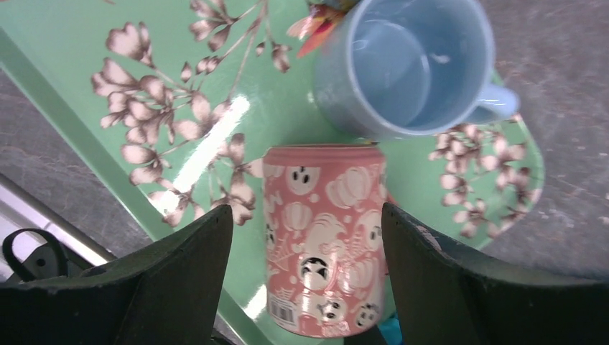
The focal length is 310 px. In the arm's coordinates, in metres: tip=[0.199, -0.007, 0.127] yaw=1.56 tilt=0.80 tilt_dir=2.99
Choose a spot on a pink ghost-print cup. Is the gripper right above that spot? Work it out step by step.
Pink ghost-print cup: at (324, 190)
Spot straight below the gripper: (297, 200)
Error right in the picture ≈ 0.014 m
Error up in the picture ≈ 0.006 m
Picture right, in the arm's axes = (cos(yaw), sin(yaw)) = (cos(1.56), sin(1.56)) = (0.011, 1.000)
Picture up, in the arm's axes = (-sin(yaw), cos(yaw)) = (-1.000, 0.011)
Move = error right × picture right + error up × picture up = 0.014 × (0.011, 1.000) + 0.006 × (-1.000, 0.011) = (-0.006, 0.014) m
Target = tip + move = (0.199, -0.007) + (-0.006, 0.014) = (0.193, 0.007) m
Length of the move = √((-0.006)² + 0.014²) = 0.015 m
Lined up (within 0.02 m)? 0.015 < 0.02, so yes
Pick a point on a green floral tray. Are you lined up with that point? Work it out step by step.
Green floral tray: at (168, 83)
Spot straight below the gripper: (297, 200)
Error right in the picture ≈ -0.092 m
Error up in the picture ≈ 0.081 m
Picture right, in the arm's axes = (cos(yaw), sin(yaw)) = (cos(1.56), sin(1.56)) = (0.011, 1.000)
Picture up, in the arm's axes = (-sin(yaw), cos(yaw)) = (-1.000, 0.011)
Move = error right × picture right + error up × picture up = -0.092 × (0.011, 1.000) + 0.081 × (-1.000, 0.011) = (-0.082, -0.091) m
Target = tip + move = (0.199, -0.007) + (-0.082, -0.091) = (0.117, -0.098) m
Length of the move = √((-0.082)² + (-0.091)²) = 0.122 m
Lined up (within 0.02 m)? 0.122 ≥ 0.02, so no
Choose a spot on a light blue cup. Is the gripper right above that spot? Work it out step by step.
Light blue cup: at (404, 86)
Spot straight below the gripper: (297, 200)
Error right in the picture ≈ 0.098 m
Error up in the picture ≈ 0.080 m
Picture right, in the arm's axes = (cos(yaw), sin(yaw)) = (cos(1.56), sin(1.56)) = (0.011, 1.000)
Picture up, in the arm's axes = (-sin(yaw), cos(yaw)) = (-1.000, 0.011)
Move = error right × picture right + error up × picture up = 0.098 × (0.011, 1.000) + 0.080 × (-1.000, 0.011) = (-0.079, 0.099) m
Target = tip + move = (0.199, -0.007) + (-0.079, 0.099) = (0.120, 0.092) m
Length of the move = √((-0.079)² + 0.099²) = 0.127 m
Lined up (within 0.02 m)? 0.127 ≥ 0.02, so no
